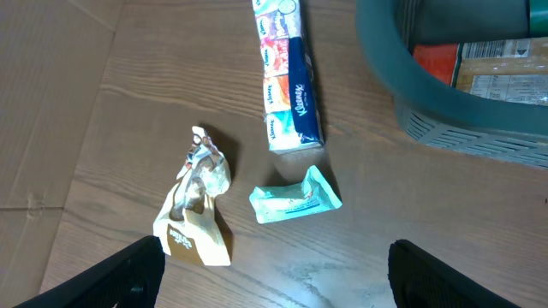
Query: Assuming the camera doesn't move, which way should the container at (445, 94) be pushed sideways so it sits in the horizontal centre of the image?
Result: left
Query: In the image, should the tissue pack move up or down to reach the crumpled gold packet at (199, 205)?
Result: down
Query: Given that the tissue pack won't move, must the container at (445, 94) go left or right to reach it?
Result: left
Query: Does shifting the gripper rightward move it toward the teal packet at (294, 198)?
Result: yes
Query: Moving the container at (445, 94) toward the crumpled gold packet at (199, 205): up or down, as seen in the picture?
Result: down
Query: Say whether the teal packet at (294, 198) appears up or down from the tissue pack in the image.
Result: down
Query: Does a leftward translation of the gripper move it toward the crumpled gold packet at (199, 205)?
Result: yes
